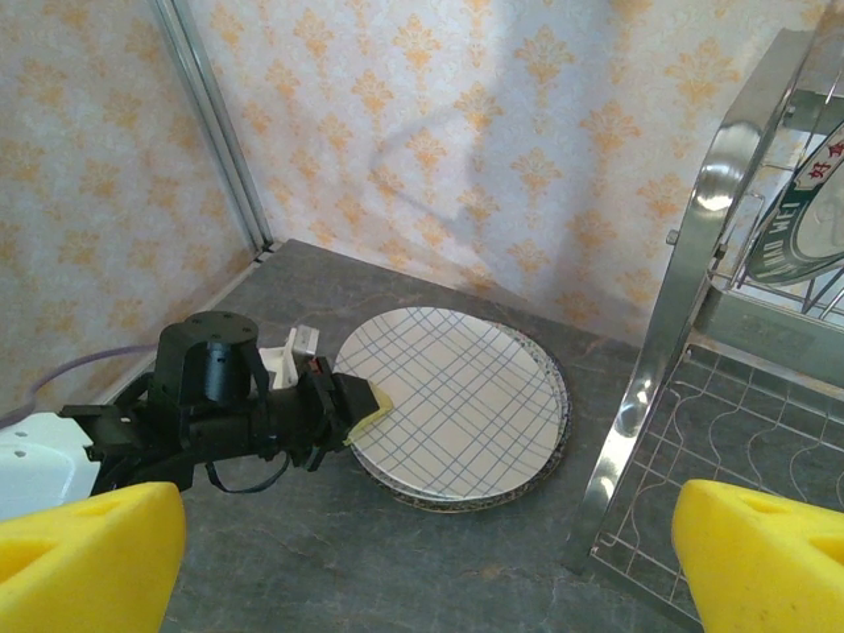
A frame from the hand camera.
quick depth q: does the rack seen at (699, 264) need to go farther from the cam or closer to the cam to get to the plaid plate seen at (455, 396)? farther
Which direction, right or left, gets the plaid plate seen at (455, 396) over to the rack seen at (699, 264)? right
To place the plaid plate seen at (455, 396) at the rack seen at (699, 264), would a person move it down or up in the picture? up
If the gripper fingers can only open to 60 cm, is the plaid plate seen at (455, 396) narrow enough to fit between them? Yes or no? yes
